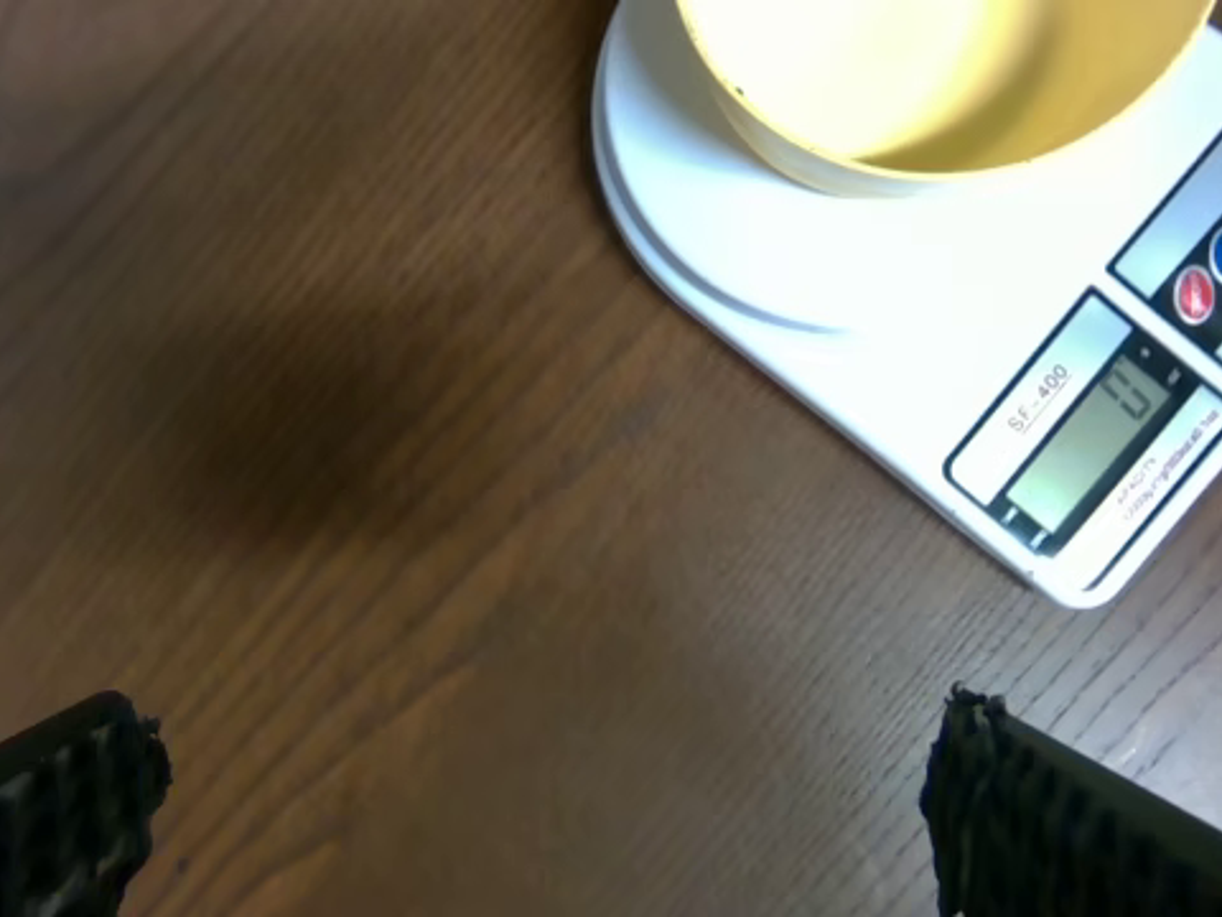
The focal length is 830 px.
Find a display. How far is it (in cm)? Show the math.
Location: (1118, 408)
Edges: (1028, 513), (1148, 374)
Size in pixels = √((1148 − 1028)² + (513 − 374)²) = 184 px
Physical size ≈ 5.2 cm
Depth = focal length × physical size / size in pixels = 830 × 5.2 / 184 = 23.5 cm
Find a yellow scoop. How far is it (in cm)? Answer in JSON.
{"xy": [892, 98], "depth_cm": 21.7}
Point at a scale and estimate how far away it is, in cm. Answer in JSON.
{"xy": [1050, 327], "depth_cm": 23.3}
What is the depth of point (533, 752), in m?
0.264
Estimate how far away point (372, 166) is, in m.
0.286
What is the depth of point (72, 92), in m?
0.303
